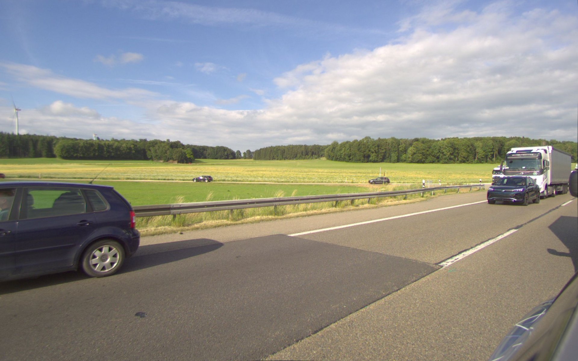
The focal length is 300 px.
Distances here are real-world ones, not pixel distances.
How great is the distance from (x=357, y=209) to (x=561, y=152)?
2332 cm

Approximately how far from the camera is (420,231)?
27.5ft

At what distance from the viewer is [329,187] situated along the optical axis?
56654 mm

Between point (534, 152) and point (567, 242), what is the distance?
19.3 m

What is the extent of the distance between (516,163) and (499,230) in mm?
19428

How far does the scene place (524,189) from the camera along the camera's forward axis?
651 inches

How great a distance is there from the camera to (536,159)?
2317 cm

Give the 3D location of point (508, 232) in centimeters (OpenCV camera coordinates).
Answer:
(614, 145, 823)

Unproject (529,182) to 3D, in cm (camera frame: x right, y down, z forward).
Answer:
(1411, 30, 1725)

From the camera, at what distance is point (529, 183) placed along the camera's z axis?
17155mm

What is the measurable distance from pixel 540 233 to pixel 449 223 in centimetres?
231

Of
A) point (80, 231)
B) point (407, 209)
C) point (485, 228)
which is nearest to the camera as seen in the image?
point (80, 231)

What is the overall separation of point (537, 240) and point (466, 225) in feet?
7.87

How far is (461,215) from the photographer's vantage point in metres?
11.9

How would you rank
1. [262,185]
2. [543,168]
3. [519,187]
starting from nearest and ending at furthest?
[519,187] < [543,168] < [262,185]

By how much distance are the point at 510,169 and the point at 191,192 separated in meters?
37.5

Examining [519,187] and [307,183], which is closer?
[519,187]

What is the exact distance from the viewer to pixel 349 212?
13094mm

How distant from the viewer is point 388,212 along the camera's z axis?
43.2 ft

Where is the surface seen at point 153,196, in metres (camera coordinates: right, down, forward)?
(-16.26, 2.35, 37.09)

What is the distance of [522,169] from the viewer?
22.2 m

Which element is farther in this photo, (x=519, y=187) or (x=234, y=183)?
(x=234, y=183)

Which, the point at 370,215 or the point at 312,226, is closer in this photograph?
the point at 312,226
